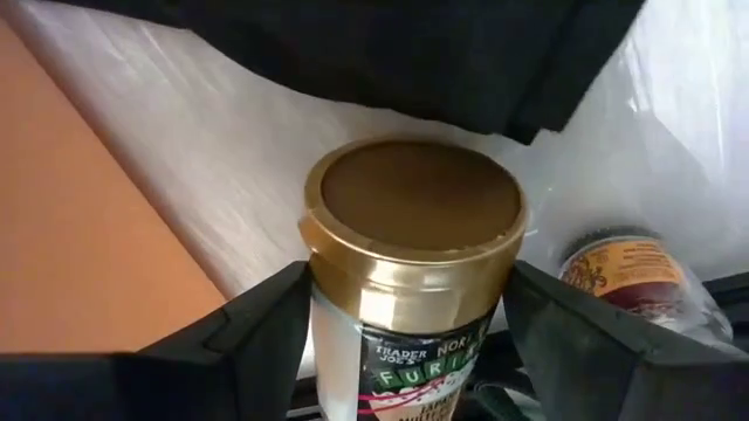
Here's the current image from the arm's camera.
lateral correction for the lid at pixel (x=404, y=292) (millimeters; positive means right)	-4
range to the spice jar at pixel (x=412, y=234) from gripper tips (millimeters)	28
